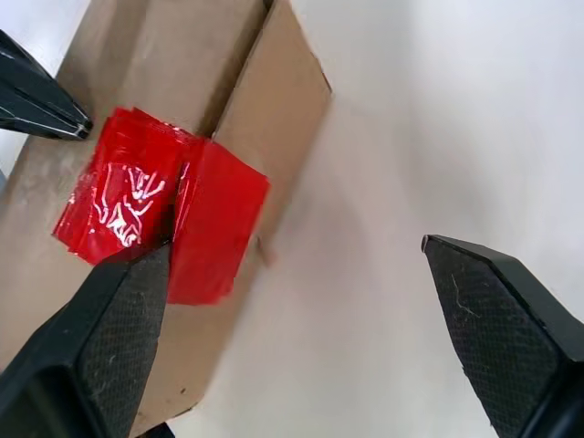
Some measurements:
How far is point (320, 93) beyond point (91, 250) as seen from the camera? 5.2 cm
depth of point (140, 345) 7.4 cm
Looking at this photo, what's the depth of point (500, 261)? 7.4 cm
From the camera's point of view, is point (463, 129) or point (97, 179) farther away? Point (463, 129)
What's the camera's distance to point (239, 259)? 12.2 cm
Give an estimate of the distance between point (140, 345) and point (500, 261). 7.7 cm
